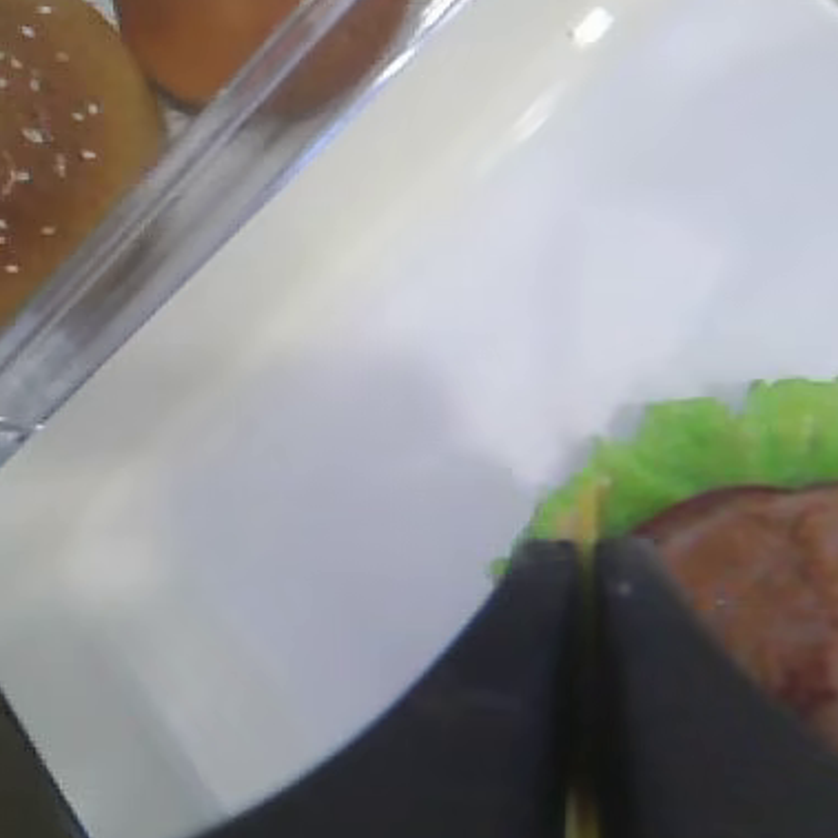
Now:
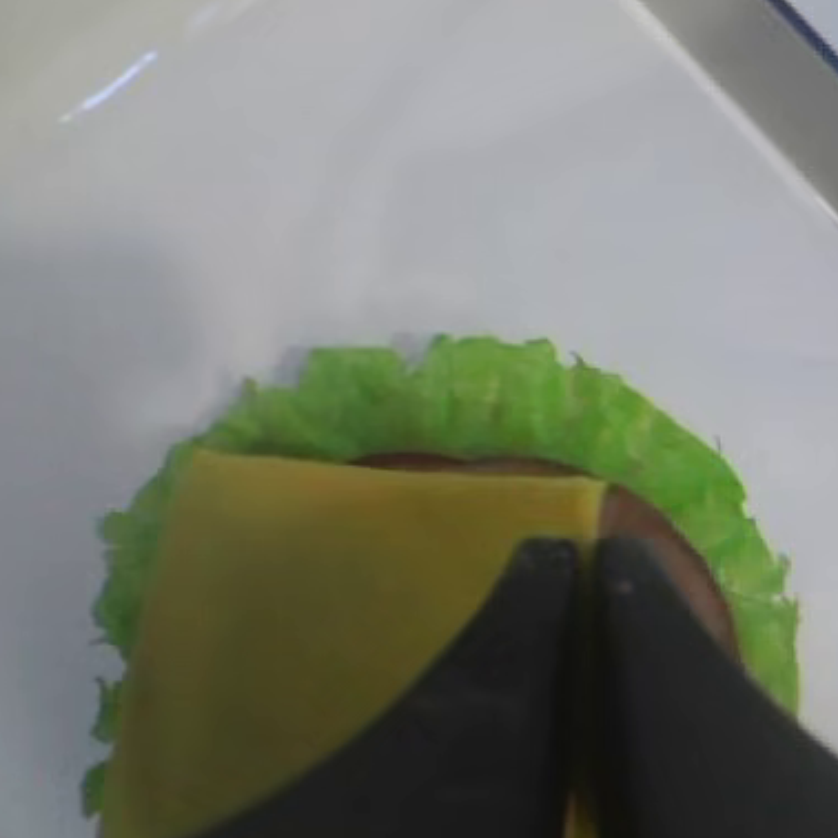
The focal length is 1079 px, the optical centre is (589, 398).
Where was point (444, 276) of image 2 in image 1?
[749, 329]
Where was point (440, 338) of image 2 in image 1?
[755, 383]
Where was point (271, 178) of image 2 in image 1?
[593, 264]
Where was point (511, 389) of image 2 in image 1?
[824, 421]
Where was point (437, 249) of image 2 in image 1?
[741, 306]
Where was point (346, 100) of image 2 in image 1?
[648, 189]
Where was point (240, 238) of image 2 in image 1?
[572, 318]
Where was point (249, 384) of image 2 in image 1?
[596, 441]
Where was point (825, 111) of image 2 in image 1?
out of view
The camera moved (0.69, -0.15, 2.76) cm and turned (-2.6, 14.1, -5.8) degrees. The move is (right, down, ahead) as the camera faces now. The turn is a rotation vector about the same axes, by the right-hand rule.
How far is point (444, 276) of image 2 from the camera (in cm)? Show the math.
Same point in image 1: (749, 329)
Lens distortion: small
With the camera's turn undone = (749, 329) rotated by (2.6, -14.1, 5.8) degrees = (491, 283)
Disparity in x = 491 − 444 = 47 px
Pixels from centre = 491 − 589 = -98 px
Depth = (focal length × move right − pixels from centre × move ahead) ÷ disparity = (1079 × 0.69 − (-98) × 2.76) ÷ 47 = (744.51 − (-270.48)) ÷ 47 = 1014.99 ÷ 47 = 21.6 cm
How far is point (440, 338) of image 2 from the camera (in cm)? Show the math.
Same point in image 1: (755, 383)
Lens distortion: small
With the camera's turn undone = (755, 383) rotated by (2.6, -14.1, 5.8) degrees = (491, 337)
Disparity in x = 491 − 440 = 51 px
Pixels from centre = 491 − 589 = -98 px
Depth = (focal length × move right − pixels from centre × move ahead) ÷ disparity = (1079 × 0.69 − (-98) × 2.76) ÷ 51 = (744.51 − (-270.48)) ÷ 51 = 1014.99 ÷ 51 = 19.9 cm
